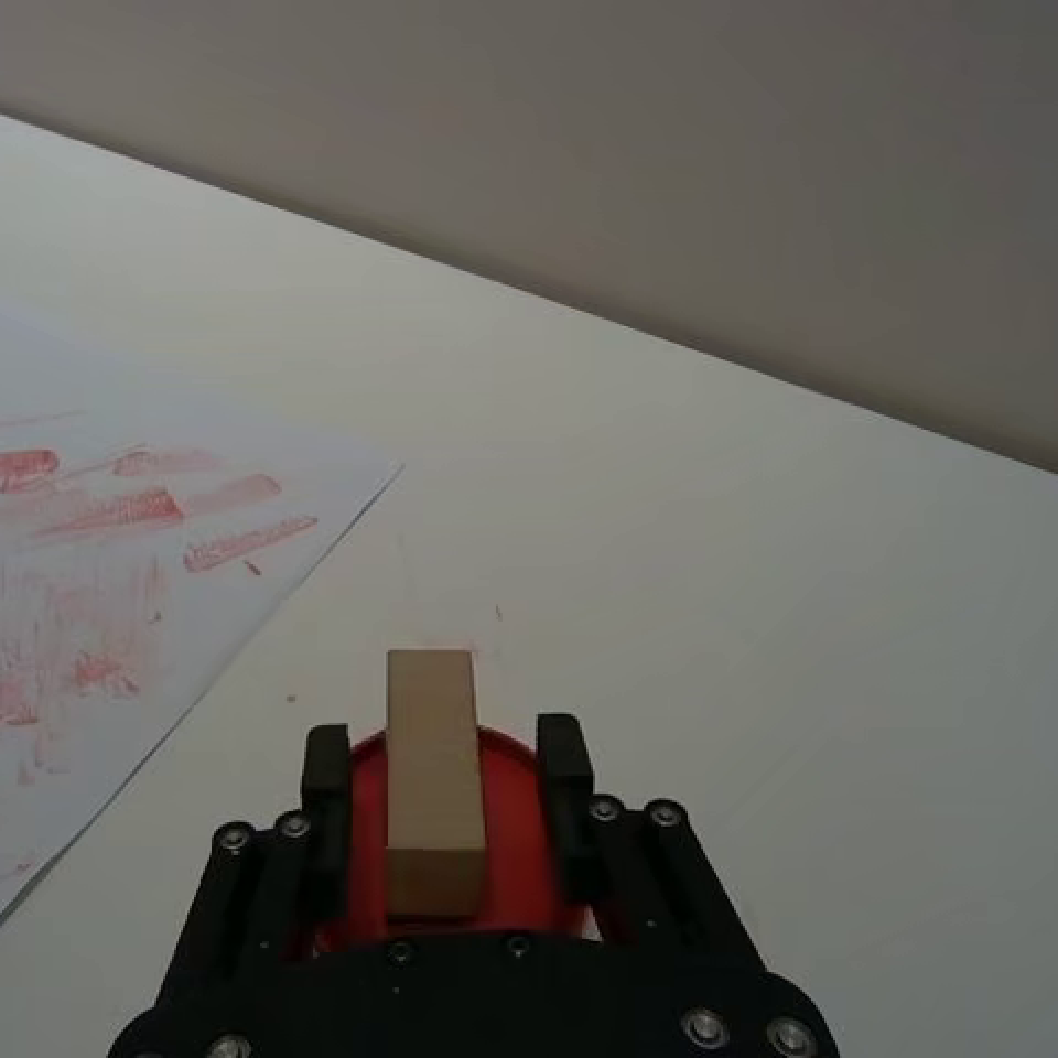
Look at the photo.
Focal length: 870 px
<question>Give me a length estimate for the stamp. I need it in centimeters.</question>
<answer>5.0 cm</answer>
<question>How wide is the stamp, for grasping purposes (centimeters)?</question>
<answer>1.6 cm</answer>
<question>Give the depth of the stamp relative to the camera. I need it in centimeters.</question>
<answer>15.5 cm</answer>
